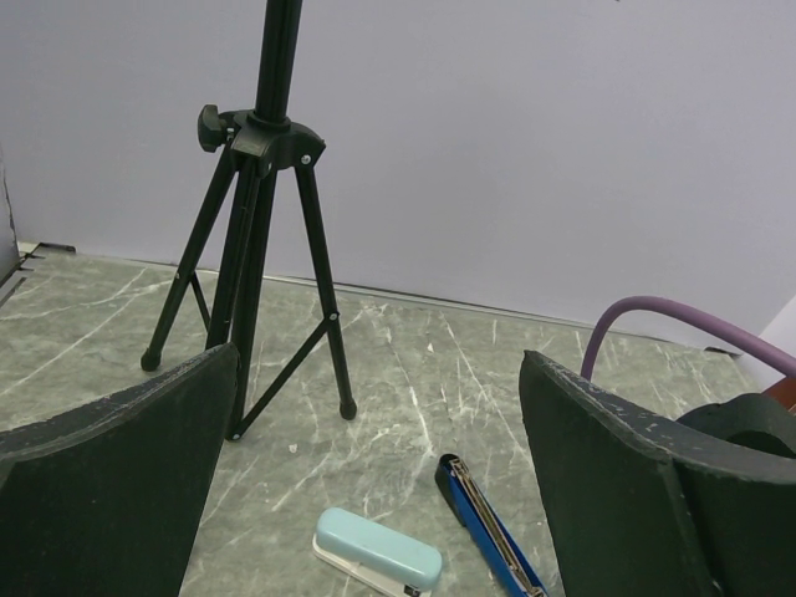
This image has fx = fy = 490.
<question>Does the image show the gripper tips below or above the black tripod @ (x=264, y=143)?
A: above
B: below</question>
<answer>B</answer>
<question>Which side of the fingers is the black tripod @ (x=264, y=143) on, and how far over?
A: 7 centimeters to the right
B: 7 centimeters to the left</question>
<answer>B</answer>
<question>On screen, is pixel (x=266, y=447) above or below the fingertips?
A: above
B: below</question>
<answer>B</answer>
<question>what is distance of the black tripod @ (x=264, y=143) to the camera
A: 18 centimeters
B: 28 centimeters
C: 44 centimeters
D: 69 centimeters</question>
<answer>B</answer>
